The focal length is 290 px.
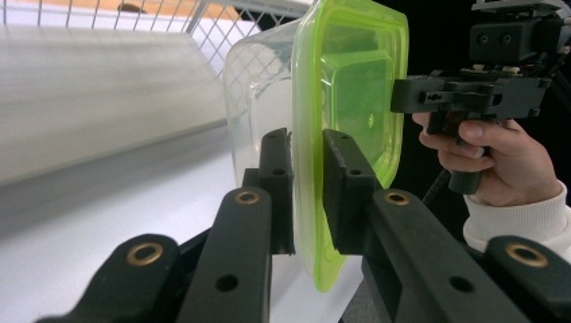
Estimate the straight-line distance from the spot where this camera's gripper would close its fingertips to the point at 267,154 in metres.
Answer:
0.02

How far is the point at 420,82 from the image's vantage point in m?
0.20

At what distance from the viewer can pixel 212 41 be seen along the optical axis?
48.4 centimetres

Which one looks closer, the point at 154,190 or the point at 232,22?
the point at 154,190

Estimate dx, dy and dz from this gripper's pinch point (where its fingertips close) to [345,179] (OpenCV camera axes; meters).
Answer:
(0.007, 0.003, -0.029)

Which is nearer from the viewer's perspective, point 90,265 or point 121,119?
point 90,265

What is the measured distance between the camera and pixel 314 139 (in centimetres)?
10.3

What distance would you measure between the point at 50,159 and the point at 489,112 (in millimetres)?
349

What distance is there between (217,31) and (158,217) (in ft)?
1.18

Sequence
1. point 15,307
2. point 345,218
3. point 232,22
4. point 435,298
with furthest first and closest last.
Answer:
point 232,22
point 15,307
point 345,218
point 435,298

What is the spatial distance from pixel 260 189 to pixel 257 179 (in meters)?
0.01

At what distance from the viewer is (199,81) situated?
16.17 inches

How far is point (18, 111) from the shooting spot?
0.815 feet

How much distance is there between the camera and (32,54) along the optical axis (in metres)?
0.28

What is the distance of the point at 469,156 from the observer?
9.69 inches

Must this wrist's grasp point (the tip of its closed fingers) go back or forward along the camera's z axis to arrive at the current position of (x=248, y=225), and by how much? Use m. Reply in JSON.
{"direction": "back", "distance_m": 0.047}

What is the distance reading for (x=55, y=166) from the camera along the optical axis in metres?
0.25

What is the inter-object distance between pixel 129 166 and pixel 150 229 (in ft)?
0.23

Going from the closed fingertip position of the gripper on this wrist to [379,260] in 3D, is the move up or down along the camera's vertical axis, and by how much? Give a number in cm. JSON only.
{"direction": "down", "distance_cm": 2.4}

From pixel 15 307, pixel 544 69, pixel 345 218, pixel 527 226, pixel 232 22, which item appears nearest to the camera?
pixel 345 218

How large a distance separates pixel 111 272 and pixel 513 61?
29.7 cm

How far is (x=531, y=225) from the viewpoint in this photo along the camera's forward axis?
27.8 centimetres

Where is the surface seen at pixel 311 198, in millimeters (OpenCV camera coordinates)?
(9, 13, 105)

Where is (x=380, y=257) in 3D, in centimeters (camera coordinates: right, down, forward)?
(2.5, 2.5, 7.7)

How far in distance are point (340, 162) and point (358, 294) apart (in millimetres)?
380

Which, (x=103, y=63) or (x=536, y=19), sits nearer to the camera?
(x=536, y=19)

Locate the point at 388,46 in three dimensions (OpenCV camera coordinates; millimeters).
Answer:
(69, -78, 196)
